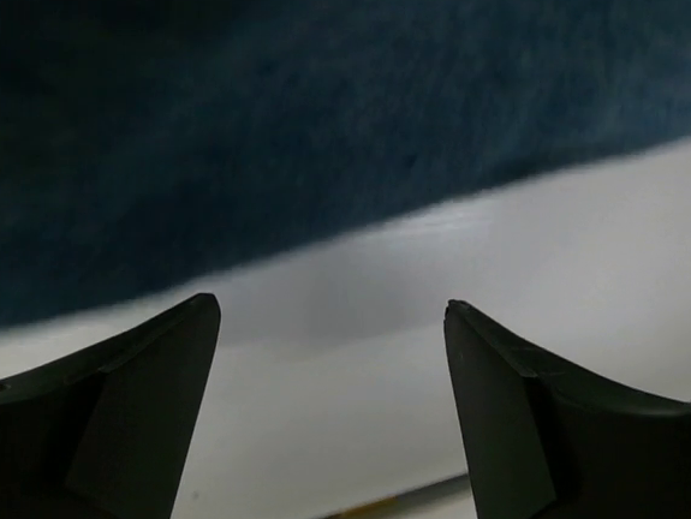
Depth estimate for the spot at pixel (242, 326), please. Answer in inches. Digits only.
7.3
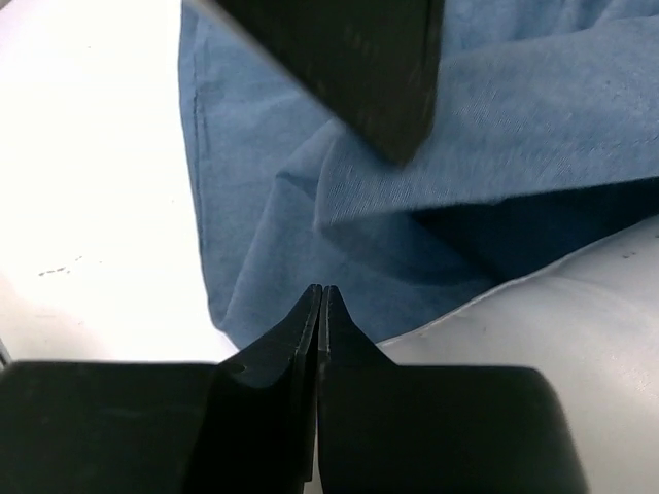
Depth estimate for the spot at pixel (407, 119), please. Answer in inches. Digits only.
3.4
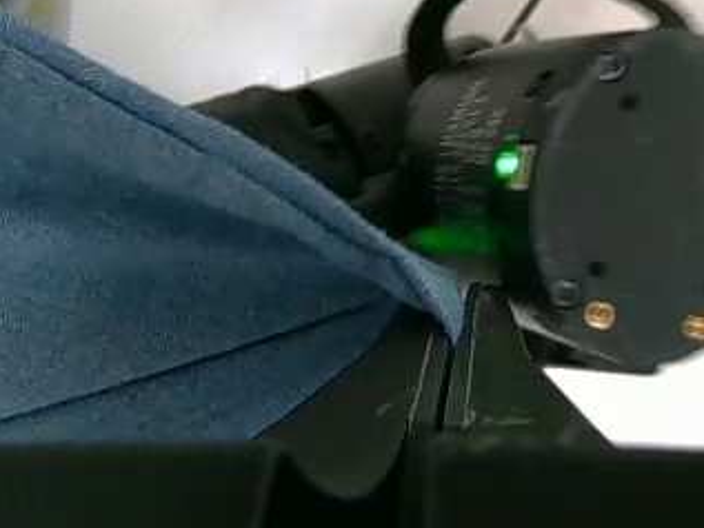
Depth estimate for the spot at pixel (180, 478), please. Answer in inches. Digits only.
1.4
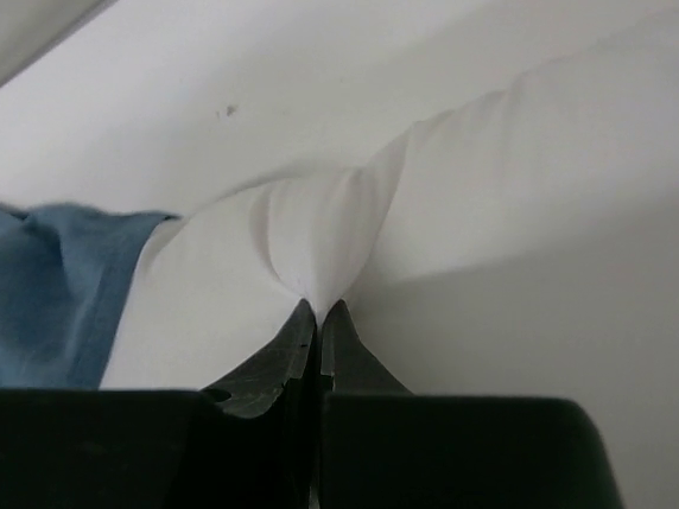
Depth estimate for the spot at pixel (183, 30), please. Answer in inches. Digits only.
15.3
